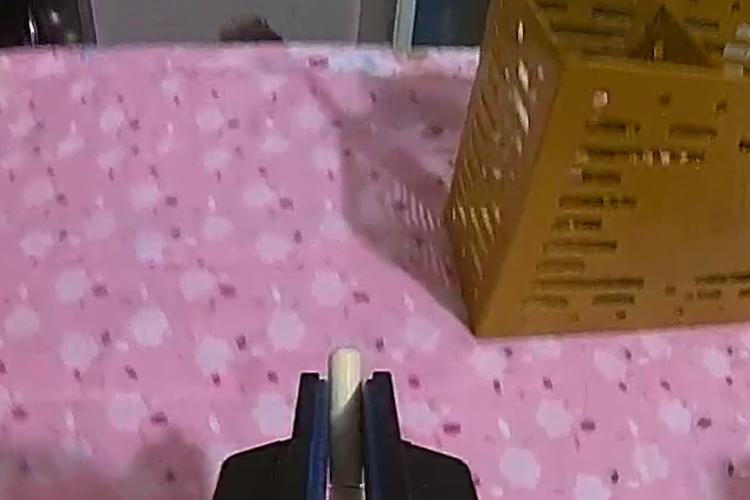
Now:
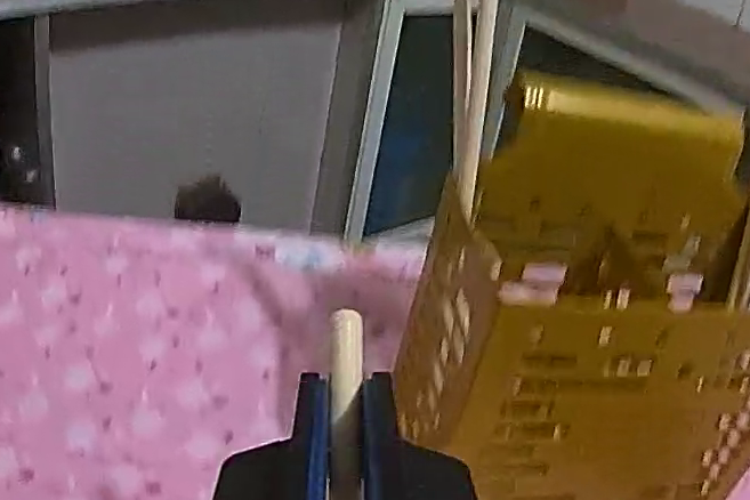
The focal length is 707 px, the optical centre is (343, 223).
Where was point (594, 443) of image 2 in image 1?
[659, 218]
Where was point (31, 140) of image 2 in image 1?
[68, 2]
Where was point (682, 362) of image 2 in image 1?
[740, 134]
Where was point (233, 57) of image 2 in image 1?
out of view
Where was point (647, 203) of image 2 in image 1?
out of view
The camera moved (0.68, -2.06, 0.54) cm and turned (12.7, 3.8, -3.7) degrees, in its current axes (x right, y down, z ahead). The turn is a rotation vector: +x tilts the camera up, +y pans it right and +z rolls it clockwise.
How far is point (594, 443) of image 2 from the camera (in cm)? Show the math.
In image 1: (659, 218)
Lens distortion: too large to triangulate
Depth ≈ 23.2 cm
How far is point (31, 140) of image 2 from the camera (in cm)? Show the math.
In image 1: (68, 2)
Lens distortion: too large to triangulate
Depth ≈ 95.1 cm
